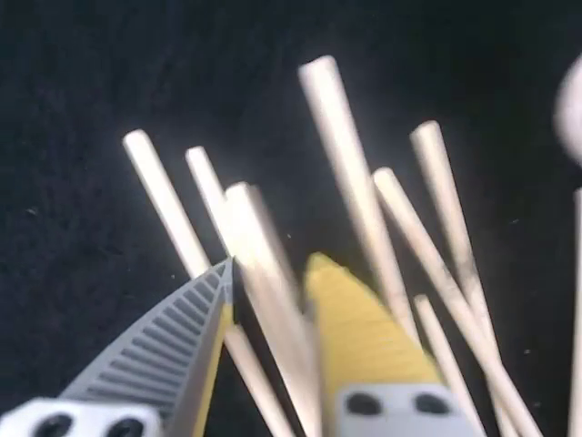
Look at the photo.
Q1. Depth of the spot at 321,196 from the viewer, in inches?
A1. 4.9 in

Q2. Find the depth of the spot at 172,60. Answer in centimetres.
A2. 10.9 cm

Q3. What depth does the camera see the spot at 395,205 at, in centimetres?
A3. 12.6 cm

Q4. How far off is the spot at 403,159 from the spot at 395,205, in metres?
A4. 0.014 m

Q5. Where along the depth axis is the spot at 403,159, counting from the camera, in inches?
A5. 4.8 in

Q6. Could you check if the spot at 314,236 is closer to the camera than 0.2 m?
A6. yes

